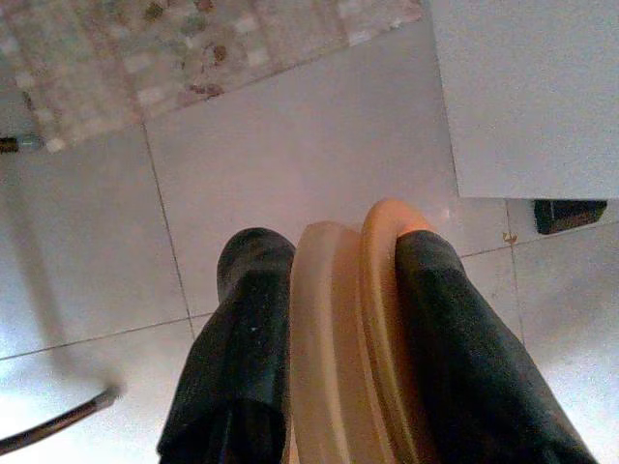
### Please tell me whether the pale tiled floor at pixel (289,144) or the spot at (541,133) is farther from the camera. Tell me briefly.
Farther: the pale tiled floor at pixel (289,144)

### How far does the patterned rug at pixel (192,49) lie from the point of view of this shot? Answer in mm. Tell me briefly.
Around 626 millimeters.

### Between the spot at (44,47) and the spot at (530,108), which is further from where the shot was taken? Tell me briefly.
It's the spot at (44,47).

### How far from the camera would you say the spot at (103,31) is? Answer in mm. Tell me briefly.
Maybe 608 millimeters.

